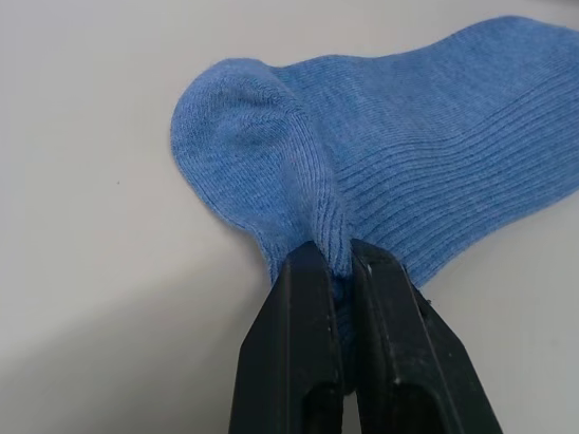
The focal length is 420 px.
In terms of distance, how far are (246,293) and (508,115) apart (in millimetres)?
104

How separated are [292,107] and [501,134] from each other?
6.9 centimetres

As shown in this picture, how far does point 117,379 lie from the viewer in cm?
8.7

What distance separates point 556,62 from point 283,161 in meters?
0.115

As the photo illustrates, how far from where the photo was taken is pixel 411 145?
0.120 metres

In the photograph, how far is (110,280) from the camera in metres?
0.098

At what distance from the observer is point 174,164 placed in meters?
0.116

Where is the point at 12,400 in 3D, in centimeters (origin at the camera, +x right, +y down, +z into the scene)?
(-5.5, 3.6, 8.3)

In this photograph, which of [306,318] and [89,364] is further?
[89,364]

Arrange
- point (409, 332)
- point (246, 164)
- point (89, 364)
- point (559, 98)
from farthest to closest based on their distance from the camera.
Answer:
point (559, 98), point (246, 164), point (89, 364), point (409, 332)

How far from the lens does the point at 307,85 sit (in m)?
0.127

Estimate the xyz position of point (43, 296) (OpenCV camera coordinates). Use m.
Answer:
(-0.055, 0.018, 0.094)

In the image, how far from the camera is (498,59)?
0.498ft

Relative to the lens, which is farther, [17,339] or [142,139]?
[142,139]

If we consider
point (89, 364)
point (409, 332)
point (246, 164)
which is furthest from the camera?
point (246, 164)

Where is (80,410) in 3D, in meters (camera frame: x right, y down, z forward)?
(-0.042, 0.039, 0.084)

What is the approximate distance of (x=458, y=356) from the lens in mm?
64

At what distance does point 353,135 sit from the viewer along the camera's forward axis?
0.118m

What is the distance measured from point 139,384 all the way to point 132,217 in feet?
0.135

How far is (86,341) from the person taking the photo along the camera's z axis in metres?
0.091

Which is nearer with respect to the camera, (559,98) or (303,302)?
(303,302)
